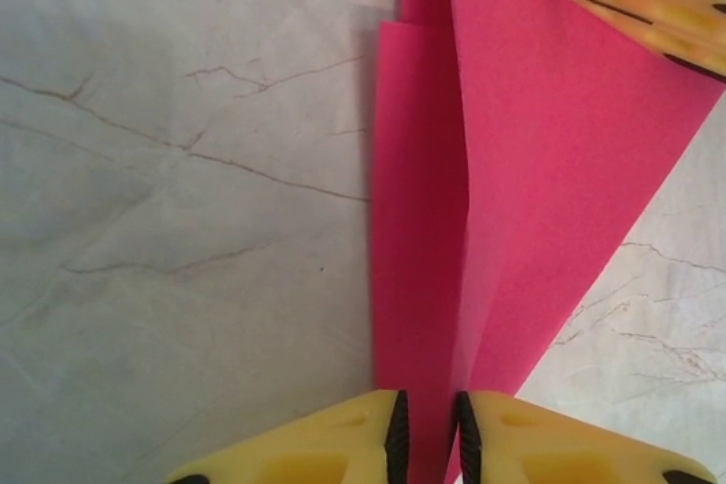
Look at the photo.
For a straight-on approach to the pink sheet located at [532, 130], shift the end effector 0.020 m right and 0.041 m up.
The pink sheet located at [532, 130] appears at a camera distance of 0.106 m.
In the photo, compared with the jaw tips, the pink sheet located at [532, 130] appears higher.
